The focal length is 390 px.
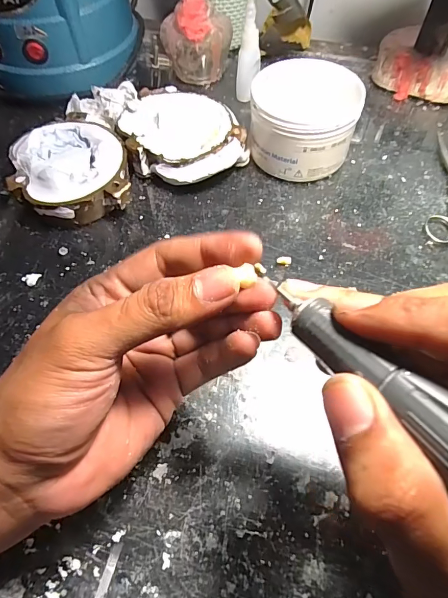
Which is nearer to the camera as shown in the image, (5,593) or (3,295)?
(5,593)

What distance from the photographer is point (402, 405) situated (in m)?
0.103

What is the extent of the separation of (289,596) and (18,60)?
18.72 inches

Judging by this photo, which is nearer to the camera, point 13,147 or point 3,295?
point 3,295

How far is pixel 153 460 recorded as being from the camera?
0.226m

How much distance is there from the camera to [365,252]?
0.308 meters

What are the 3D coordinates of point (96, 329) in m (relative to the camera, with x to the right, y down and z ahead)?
(-0.047, 0.011, 0.144)

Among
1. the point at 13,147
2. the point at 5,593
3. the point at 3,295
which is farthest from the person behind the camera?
the point at 13,147

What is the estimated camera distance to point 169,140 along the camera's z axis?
0.336 meters

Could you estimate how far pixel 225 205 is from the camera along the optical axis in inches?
13.20

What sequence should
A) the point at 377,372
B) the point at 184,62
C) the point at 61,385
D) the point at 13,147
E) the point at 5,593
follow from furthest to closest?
the point at 184,62
the point at 13,147
the point at 5,593
the point at 61,385
the point at 377,372

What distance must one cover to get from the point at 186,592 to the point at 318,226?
0.260 m

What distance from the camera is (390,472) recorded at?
0.092 meters

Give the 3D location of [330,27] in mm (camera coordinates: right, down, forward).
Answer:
(131, -335, 484)

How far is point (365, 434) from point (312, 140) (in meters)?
0.267

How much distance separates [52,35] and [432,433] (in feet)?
1.438

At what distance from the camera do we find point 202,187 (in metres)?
0.348

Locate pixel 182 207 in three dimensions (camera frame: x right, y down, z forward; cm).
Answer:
(-3.5, -7.7, 33.3)

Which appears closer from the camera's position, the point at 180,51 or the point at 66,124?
the point at 66,124

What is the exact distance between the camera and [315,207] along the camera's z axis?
1.093 feet

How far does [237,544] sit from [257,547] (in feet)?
0.035

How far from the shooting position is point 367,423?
4.00 inches

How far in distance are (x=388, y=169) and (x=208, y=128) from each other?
16.8 cm
